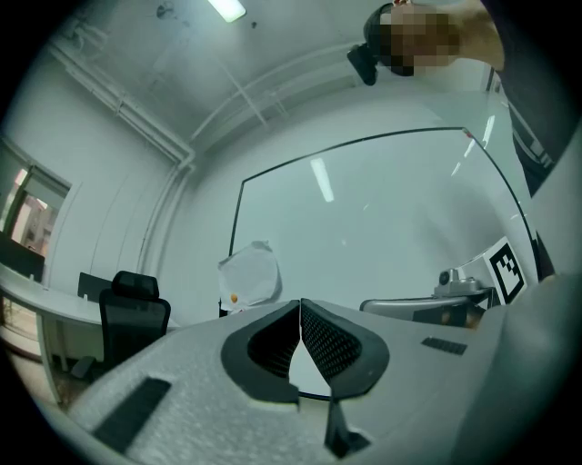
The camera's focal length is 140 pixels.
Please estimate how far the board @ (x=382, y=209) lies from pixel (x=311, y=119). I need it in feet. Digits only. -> 5
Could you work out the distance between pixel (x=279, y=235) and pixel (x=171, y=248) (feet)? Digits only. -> 6
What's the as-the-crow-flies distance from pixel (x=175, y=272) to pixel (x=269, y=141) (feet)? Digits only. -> 7
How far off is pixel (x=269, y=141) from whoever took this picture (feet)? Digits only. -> 5
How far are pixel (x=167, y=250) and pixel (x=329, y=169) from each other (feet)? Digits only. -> 7
